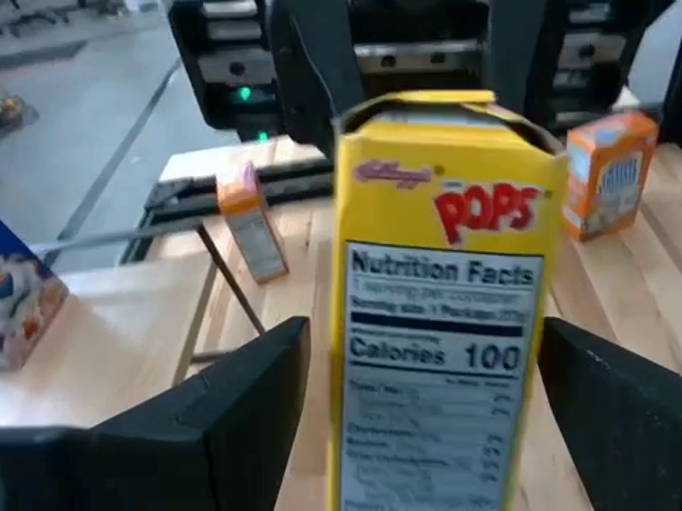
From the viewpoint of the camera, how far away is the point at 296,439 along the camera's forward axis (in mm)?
415

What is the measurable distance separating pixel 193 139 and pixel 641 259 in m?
2.682

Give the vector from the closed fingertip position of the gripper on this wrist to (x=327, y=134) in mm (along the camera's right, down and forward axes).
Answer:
(-26, -69, 78)

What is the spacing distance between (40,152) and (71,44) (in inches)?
87.19

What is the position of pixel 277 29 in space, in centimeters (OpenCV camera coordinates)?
(-2.2, -7.9, 16.3)

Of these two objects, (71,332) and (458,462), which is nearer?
(458,462)

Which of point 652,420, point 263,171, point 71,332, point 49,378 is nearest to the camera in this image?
point 652,420

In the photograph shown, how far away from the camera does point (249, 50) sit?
185 millimetres

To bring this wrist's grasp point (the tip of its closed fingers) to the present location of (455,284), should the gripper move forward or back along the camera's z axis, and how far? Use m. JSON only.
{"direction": "back", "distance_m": 0.025}

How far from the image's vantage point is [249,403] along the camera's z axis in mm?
73

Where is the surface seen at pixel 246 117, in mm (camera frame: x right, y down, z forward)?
(-41, -61, 208)

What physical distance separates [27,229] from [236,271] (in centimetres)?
238.9

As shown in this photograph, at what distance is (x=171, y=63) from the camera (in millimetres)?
3814

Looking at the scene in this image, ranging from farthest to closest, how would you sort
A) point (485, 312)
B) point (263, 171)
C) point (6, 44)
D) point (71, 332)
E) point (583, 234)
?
point (6, 44) → point (263, 171) → point (583, 234) → point (71, 332) → point (485, 312)

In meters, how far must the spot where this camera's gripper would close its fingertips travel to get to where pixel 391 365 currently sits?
0.022

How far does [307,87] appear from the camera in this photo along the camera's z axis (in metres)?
0.177

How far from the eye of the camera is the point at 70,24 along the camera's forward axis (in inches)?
205.71

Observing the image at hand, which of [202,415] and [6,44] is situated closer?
[202,415]

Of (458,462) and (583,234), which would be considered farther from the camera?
(583,234)

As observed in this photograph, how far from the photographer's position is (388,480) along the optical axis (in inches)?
3.76

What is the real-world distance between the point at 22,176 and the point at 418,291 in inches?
135.85

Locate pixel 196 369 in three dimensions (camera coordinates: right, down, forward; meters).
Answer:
(-0.149, 0.120, 0.497)

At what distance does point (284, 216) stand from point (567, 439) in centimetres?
58.4

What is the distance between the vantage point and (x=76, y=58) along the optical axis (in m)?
4.371

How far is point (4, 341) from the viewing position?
338 millimetres

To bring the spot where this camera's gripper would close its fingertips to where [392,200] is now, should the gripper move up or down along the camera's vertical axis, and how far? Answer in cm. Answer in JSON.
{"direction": "up", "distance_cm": 3.0}

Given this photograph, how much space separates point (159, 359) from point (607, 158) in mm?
424
